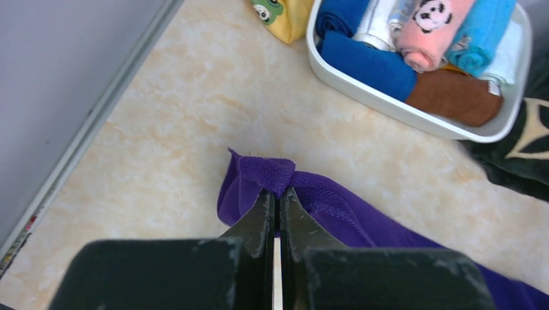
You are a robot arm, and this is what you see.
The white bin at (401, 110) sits 0.427 meters from the camera.
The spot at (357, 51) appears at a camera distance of 0.422 meters.
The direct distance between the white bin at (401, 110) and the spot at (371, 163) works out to 0.098 meters.
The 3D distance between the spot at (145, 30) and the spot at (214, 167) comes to 0.246 meters.
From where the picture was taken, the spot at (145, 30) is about 0.438 meters away.
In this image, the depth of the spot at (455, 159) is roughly 0.494 meters.
